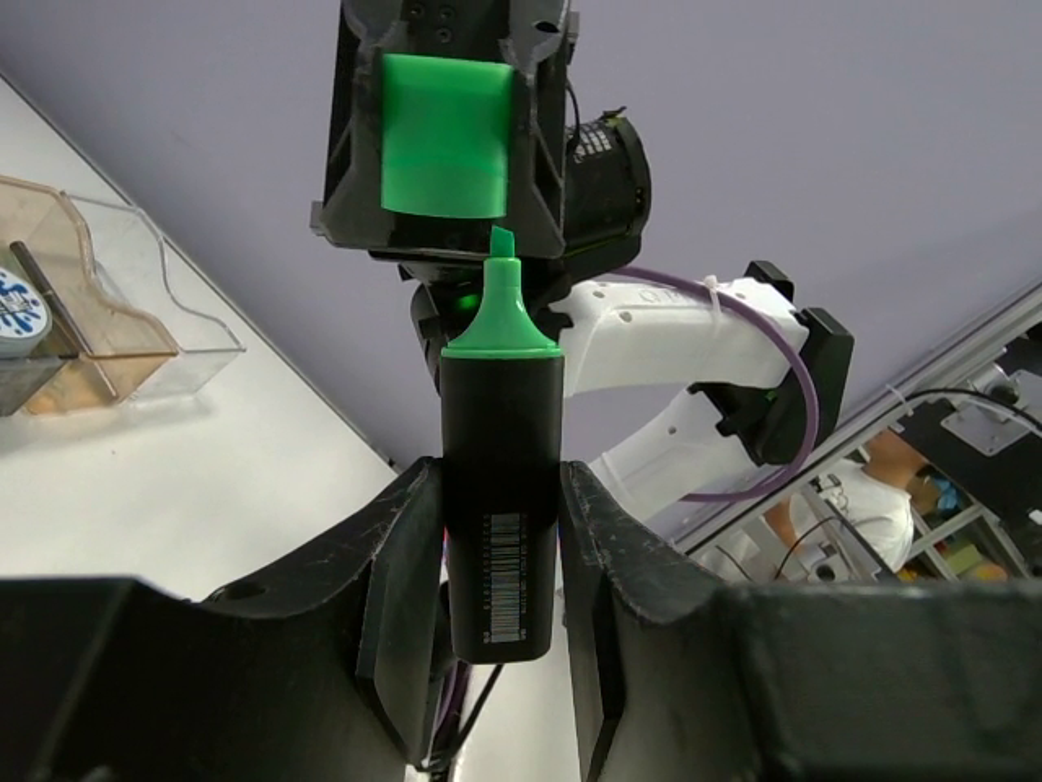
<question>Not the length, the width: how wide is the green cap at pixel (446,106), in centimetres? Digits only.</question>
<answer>2.5</answer>
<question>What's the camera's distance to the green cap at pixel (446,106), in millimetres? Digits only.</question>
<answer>126</answer>
